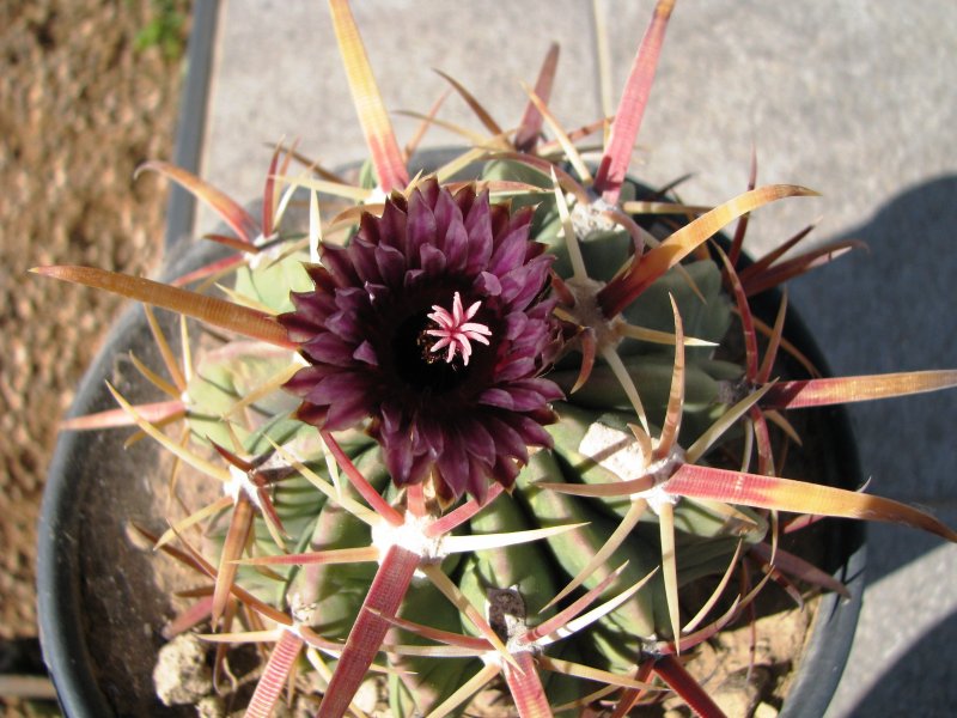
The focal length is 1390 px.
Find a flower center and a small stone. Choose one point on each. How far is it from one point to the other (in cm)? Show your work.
Flower center: pixel (438, 346), depth ≈ 20.7 cm
Small stone: pixel (182, 671), depth ≈ 30.1 cm
Offset in the image plane ≈ 9.1 cm
Depth offset = 30.1 − 20.7 = 9.4 cm
Straight-line distance = √(offset in the image plane² + depth offset²) = √(9.1² + 9.4²) = 13.1 cm
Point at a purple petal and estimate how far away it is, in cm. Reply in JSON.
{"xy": [419, 225], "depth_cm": 20.6}
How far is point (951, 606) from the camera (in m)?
0.401
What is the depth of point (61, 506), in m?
0.317
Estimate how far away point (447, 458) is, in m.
0.199
